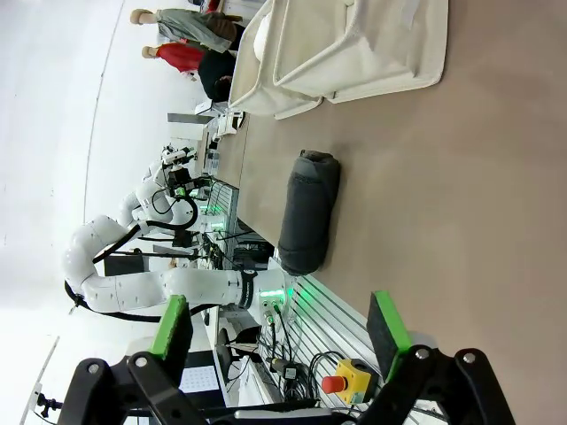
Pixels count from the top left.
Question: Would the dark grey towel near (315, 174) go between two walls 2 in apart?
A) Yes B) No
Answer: B

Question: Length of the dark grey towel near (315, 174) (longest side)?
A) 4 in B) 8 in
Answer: B

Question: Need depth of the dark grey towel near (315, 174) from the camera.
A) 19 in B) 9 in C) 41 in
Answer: A

